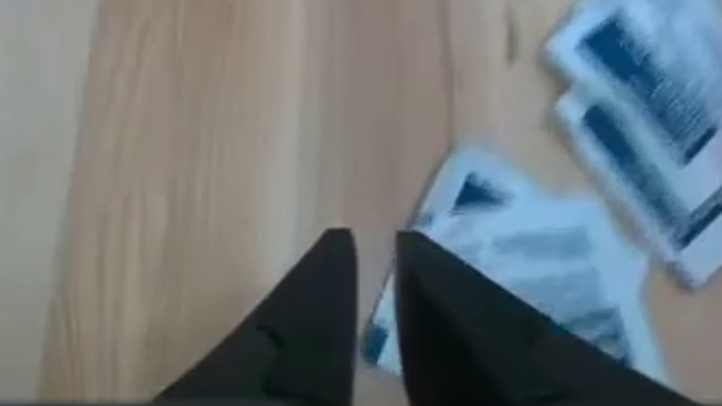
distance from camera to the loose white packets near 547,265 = 15 cm
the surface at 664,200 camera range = 17 cm
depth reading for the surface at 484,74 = 16 cm
